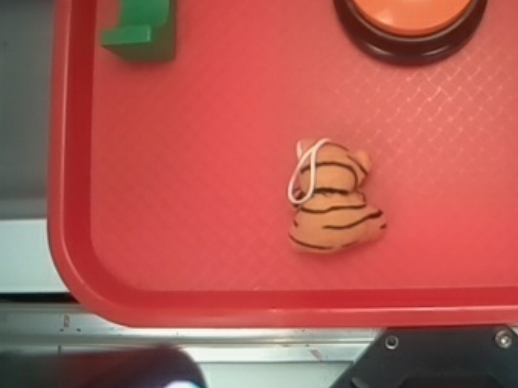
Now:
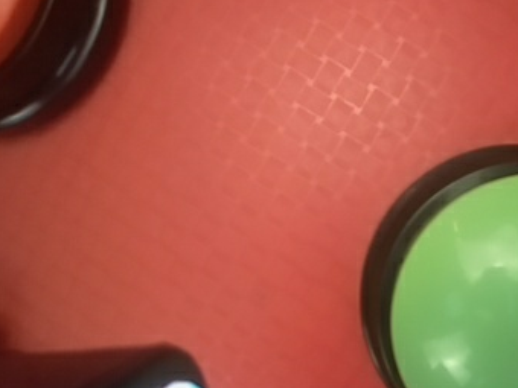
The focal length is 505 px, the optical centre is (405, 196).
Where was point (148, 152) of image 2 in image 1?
[480, 93]
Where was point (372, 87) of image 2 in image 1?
out of view
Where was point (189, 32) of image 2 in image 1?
[513, 38]
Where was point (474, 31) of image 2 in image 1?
out of view
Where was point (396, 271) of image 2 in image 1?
out of view
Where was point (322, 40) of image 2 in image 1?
out of view
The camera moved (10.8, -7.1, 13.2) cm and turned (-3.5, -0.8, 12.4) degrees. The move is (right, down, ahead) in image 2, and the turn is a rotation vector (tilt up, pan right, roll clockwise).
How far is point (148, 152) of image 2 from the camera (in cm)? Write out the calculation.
Match in image 1: (480, 93)
Lens distortion: small
Corrected for the turn = (480, 93) rotated by (3.5, 0.8, -12.4) degrees = (461, 46)
Shift in x = 461 - 148 = 313 px
Pixels from centre = 461 - 405 = 56 px
Depth = (focal length · move right - pixels from centre · move ahead) / shift = (505 · 10.8 - 56 · 13.2) / 313 = (5454 - 739.2) / 313 = 4714.8 / 313 = 15.1 cm
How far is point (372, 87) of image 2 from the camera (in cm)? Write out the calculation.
Match in image 1: out of view, so can't triangulate
Depth ≈ 14.9 cm
